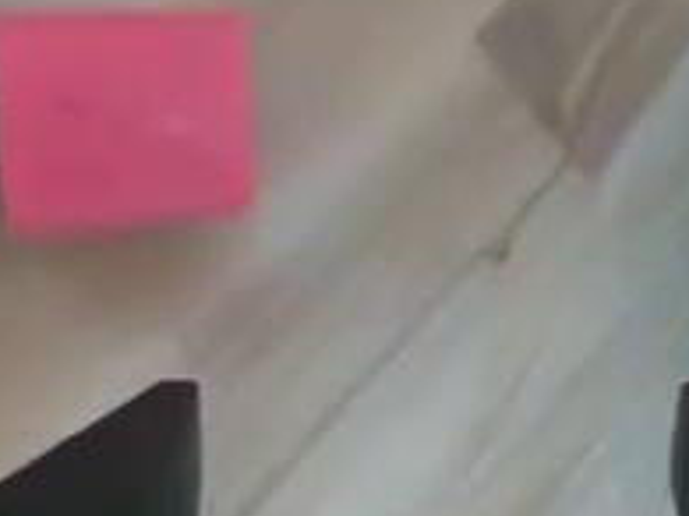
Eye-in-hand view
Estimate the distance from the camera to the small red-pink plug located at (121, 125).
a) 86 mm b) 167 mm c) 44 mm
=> b
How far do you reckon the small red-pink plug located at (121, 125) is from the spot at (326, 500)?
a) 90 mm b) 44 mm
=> a
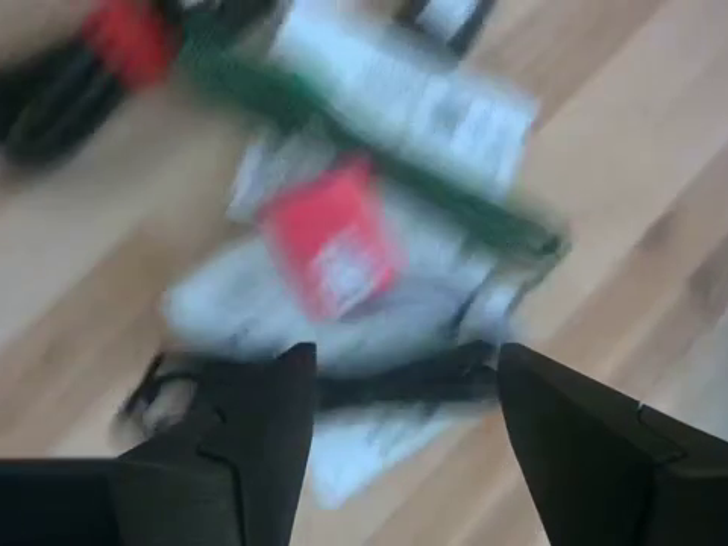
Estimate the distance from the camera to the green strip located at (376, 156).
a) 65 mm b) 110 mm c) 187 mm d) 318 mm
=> c
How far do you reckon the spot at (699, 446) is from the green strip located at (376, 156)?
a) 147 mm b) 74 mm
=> a
